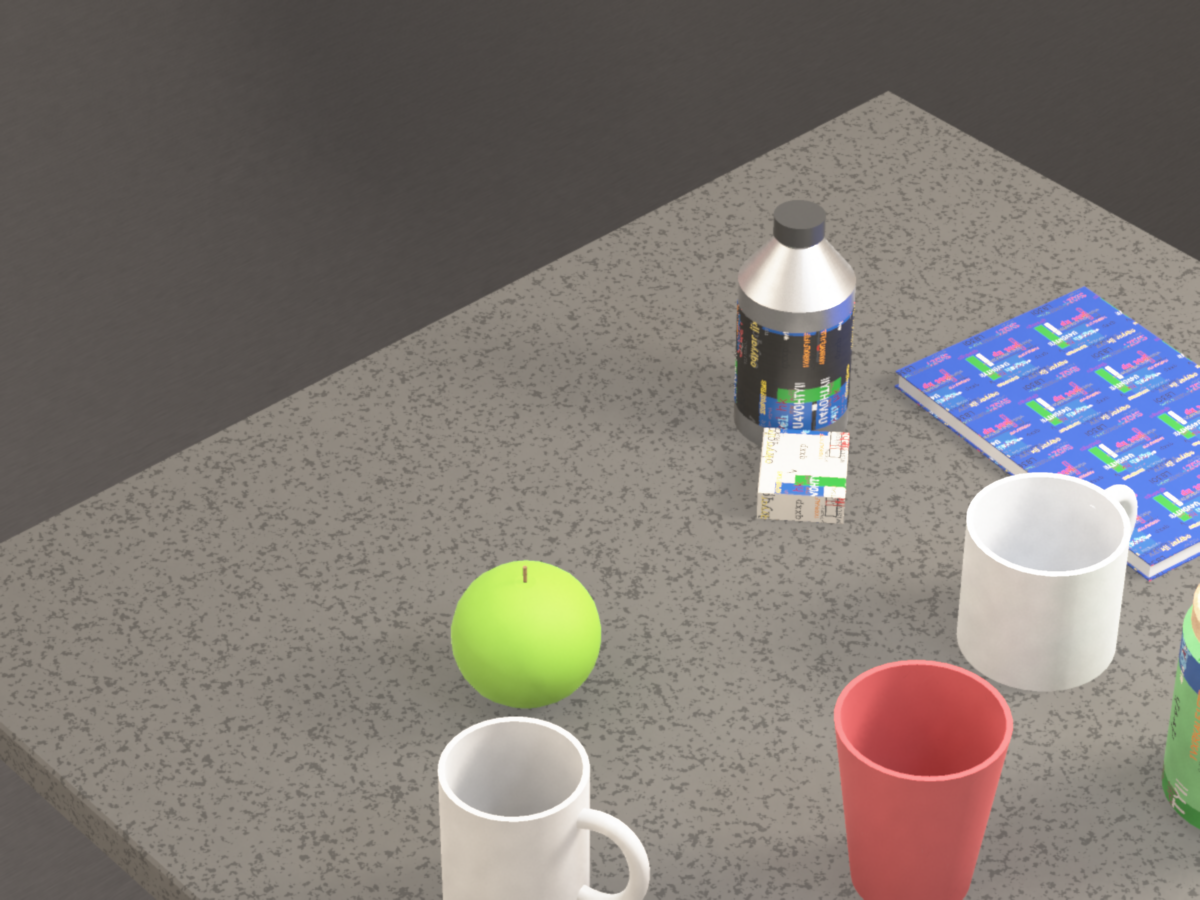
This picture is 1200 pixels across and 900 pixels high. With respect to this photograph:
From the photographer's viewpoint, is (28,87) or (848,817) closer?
(848,817)

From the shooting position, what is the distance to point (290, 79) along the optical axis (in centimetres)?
389.5

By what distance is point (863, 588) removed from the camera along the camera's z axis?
6.214 feet

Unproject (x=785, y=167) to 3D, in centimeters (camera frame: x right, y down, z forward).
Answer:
(12.3, -18.8, 223.5)

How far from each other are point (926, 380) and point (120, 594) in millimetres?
502

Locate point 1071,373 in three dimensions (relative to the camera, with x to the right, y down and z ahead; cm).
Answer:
(28.5, -4.6, 203.4)

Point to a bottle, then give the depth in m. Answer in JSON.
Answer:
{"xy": [794, 329], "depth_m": 1.937}

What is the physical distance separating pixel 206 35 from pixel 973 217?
1950 mm

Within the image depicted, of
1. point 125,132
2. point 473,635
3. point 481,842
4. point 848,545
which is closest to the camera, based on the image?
point 481,842

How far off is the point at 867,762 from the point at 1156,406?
46.8 centimetres

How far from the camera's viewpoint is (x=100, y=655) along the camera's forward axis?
1848mm

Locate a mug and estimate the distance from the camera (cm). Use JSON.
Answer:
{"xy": [531, 845], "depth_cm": 162.5}

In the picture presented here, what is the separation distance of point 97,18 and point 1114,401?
2241 millimetres

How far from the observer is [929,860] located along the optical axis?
1659 millimetres

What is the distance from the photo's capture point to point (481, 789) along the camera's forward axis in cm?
169.1

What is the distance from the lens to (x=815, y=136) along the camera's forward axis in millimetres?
2265

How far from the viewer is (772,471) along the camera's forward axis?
1.94m

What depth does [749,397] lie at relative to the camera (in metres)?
1.98

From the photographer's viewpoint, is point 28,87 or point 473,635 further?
point 28,87
